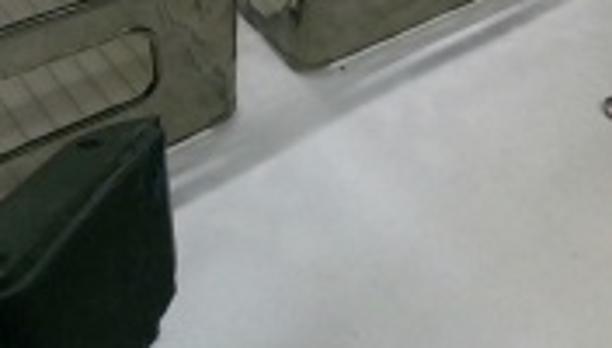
Q1. What depth would a depth sensor at the camera report for point [394, 29]?
A1. 12.4 inches

Q2. Please report the distance between the lens and point [1, 109].
A2. 11.1 inches

Q3. For this image, is point [519, 8] less than 30 inches away from the camera? (Y/N)
A3. Y

Q4. what is the distance from camera to point [565, 179] minus the distance to point [106, 19]
A4. 2.4 inches

Q5. What depth does the camera see point [245, 78] at?
A5. 11.9 inches

